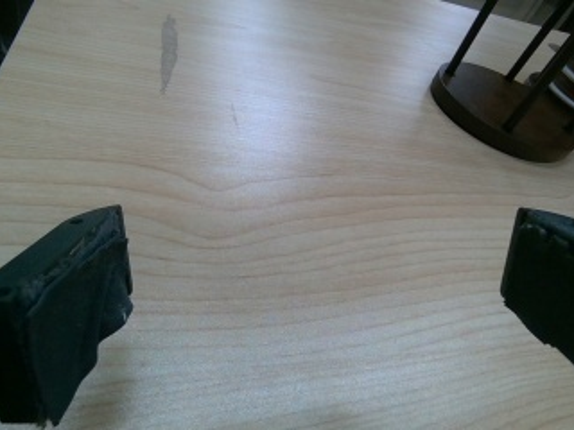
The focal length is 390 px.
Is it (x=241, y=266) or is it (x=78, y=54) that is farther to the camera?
(x=78, y=54)

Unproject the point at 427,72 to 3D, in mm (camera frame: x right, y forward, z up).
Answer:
(113, 315, 115)

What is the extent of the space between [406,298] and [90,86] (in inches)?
6.73

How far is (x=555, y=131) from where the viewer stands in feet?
0.899

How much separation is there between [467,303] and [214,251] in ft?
0.338

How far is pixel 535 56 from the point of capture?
43.8cm

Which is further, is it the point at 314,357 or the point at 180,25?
the point at 180,25

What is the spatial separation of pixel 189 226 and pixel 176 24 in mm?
169

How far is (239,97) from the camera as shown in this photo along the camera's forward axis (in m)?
0.212

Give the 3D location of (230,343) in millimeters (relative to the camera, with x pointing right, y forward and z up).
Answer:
(-18, 120, -40)

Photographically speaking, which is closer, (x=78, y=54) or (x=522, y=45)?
(x=78, y=54)

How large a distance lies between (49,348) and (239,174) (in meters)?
0.118

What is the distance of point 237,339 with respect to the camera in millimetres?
121

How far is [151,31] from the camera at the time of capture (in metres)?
0.234

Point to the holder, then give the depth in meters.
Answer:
[497,108], 0.272 meters

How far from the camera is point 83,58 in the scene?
19.7cm

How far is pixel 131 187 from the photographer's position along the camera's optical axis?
0.489 ft

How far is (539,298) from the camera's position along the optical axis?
0.267 feet
